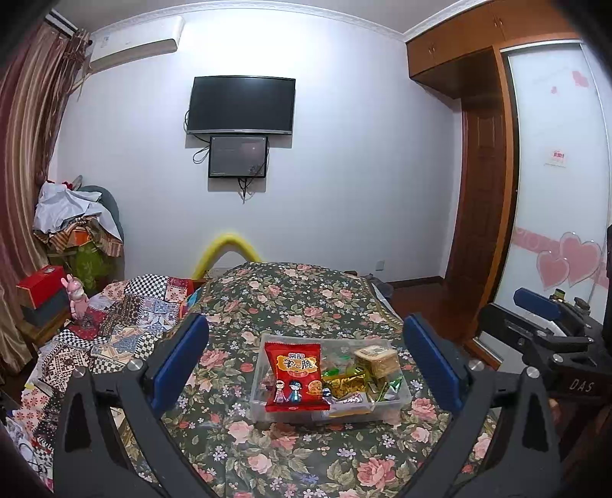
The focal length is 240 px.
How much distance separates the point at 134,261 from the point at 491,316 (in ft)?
6.502

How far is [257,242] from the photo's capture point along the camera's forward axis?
66.79 inches

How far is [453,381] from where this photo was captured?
2.57 inches

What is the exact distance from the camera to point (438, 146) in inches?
72.52

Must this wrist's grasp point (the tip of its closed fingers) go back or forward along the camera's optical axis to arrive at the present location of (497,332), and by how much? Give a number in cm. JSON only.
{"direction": "back", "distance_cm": 3.0}

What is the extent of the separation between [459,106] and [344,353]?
257.9 cm

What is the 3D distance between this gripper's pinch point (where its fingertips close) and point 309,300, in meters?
0.670

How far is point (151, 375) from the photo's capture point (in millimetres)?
61

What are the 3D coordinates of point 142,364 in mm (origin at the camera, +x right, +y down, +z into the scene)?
(-61, 43, 63)

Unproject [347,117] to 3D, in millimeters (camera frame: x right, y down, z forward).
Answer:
(310, -985, 1577)

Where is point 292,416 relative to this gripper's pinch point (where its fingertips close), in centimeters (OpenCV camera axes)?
(-2.2, 23.0, 17.0)

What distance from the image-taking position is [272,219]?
1674mm

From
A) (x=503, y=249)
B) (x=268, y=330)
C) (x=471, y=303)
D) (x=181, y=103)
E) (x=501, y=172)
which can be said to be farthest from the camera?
(x=471, y=303)

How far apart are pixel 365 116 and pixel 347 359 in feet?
5.783

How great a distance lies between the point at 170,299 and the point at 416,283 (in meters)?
2.187

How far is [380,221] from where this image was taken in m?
1.906

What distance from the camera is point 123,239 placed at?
1334mm

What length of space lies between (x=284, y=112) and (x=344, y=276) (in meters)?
1.175

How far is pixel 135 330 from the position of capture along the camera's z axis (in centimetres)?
66.7

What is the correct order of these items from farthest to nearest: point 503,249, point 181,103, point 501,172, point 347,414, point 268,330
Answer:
point 501,172 > point 181,103 > point 503,249 > point 268,330 > point 347,414

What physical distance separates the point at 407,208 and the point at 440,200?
1.459 ft

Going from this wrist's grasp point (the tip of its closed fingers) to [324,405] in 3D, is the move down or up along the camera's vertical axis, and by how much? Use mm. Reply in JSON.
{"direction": "down", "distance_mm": 191}

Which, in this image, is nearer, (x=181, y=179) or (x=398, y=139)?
(x=181, y=179)

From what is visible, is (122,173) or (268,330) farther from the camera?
(122,173)

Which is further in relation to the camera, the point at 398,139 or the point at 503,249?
the point at 398,139

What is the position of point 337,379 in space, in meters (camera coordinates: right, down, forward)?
(0.046, 0.202, 0.319)

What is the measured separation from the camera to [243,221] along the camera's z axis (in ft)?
5.328
